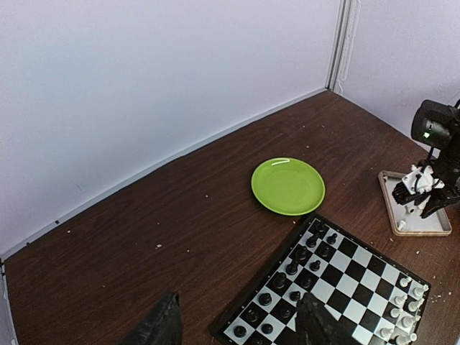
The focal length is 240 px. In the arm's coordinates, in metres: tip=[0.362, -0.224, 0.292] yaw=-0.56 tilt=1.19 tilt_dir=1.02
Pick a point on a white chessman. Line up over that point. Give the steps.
White chessman: at (407, 321)
Spot straight below the gripper: below the picture
Gap right in the picture ~ 0.270 m
Gap up in the picture ~ 0.002 m
Picture right, in the arm's axes = (cos(yaw), sin(yaw)) = (cos(-0.56), sin(-0.56)) = (0.847, -0.531)
Picture up, in the arm's axes = (-sin(yaw), cos(yaw)) = (0.531, 0.847)
Move = gap right * picture right + gap up * picture up = 0.270 * (0.847, -0.531) + 0.002 * (0.531, 0.847) = (0.230, -0.142) m
New position = tip + move = (0.362, -0.224) + (0.230, -0.142) = (0.592, -0.366) m
Length of the move = sqrt(0.230**2 + (-0.142)**2) = 0.270 m
Lined up already (within 0.02 m)? 0.270 >= 0.02, so no
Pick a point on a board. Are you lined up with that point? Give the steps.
Board: at (355, 280)
Spot straight below the gripper: below the picture
Gap right in the picture ~ 0.189 m
Gap up in the picture ~ 0.092 m
Picture right, in the arm's axes = (cos(yaw), sin(yaw)) = (cos(-0.56), sin(-0.56)) = (0.847, -0.531)
Picture up, in the arm's axes = (-sin(yaw), cos(yaw)) = (0.531, 0.847)
Move = gap right * picture right + gap up * picture up = 0.189 * (0.847, -0.531) + 0.092 * (0.531, 0.847) = (0.209, -0.022) m
New position = tip + move = (0.362, -0.224) + (0.209, -0.022) = (0.571, -0.246) m
Length of the move = sqrt(0.209**2 + (-0.022)**2) = 0.210 m
Lined up (within 0.02 m)? 0.210 >= 0.02, so no
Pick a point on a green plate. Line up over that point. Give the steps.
Green plate: at (288, 186)
Spot straight below the gripper: below the picture
Gap right in the picture ~ 0.099 m
Gap up in the picture ~ 0.304 m
Picture right, in the arm's axes = (cos(yaw), sin(yaw)) = (cos(-0.56), sin(-0.56)) = (0.847, -0.531)
Picture up, in the arm's axes = (-sin(yaw), cos(yaw)) = (0.531, 0.847)
Move = gap right * picture right + gap up * picture up = 0.099 * (0.847, -0.531) + 0.304 * (0.531, 0.847) = (0.245, 0.205) m
New position = tip + move = (0.362, -0.224) + (0.245, 0.205) = (0.607, -0.019) m
Length of the move = sqrt(0.245**2 + 0.205**2) = 0.319 m
Lined up already (within 0.02 m)? 0.319 >= 0.02, so no
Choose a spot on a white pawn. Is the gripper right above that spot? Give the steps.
White pawn: at (419, 291)
Spot straight below the gripper: below the picture
Gap right in the picture ~ 0.312 m
Gap up in the picture ~ 0.049 m
Picture right, in the arm's axes = (cos(yaw), sin(yaw)) = (cos(-0.56), sin(-0.56)) = (0.847, -0.531)
Picture up, in the arm's axes = (-sin(yaw), cos(yaw)) = (0.531, 0.847)
Move = gap right * picture right + gap up * picture up = 0.312 * (0.847, -0.531) + 0.049 * (0.531, 0.847) = (0.290, -0.124) m
New position = tip + move = (0.362, -0.224) + (0.290, -0.124) = (0.652, -0.348) m
Length of the move = sqrt(0.290**2 + (-0.124)**2) = 0.315 m
Lined up (within 0.02 m)? 0.315 >= 0.02, so no
